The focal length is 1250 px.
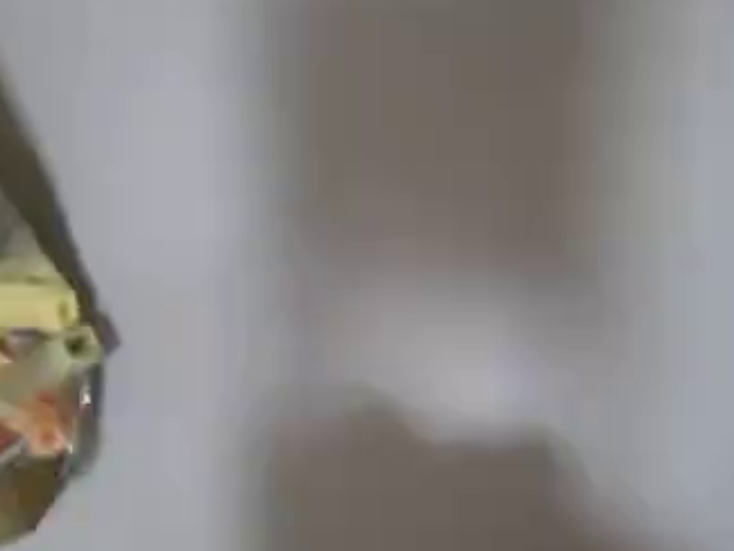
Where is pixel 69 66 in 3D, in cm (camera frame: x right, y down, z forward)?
(-5.0, -3.4, 19.9)

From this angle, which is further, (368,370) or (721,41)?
(368,370)

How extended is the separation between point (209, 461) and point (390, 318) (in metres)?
0.056

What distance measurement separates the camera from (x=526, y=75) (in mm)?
145

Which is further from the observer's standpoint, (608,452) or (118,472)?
(118,472)

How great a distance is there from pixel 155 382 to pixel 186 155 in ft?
0.149

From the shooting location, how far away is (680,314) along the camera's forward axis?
14.3cm

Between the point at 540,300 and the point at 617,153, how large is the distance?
23 millimetres

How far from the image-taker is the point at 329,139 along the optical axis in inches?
6.60

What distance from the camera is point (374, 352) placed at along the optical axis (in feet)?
0.578

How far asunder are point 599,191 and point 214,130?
0.208 feet

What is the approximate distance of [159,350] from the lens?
209 mm

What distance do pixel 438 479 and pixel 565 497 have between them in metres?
0.021

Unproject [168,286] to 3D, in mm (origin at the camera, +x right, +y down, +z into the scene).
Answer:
(-32, 2, 201)

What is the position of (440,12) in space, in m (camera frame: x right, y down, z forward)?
(0.009, -0.032, 0.149)

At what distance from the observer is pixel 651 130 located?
136 mm

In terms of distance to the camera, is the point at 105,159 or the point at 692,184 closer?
the point at 692,184

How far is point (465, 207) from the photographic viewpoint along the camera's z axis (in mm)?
157

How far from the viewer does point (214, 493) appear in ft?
0.699

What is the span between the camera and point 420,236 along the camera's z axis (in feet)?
0.536
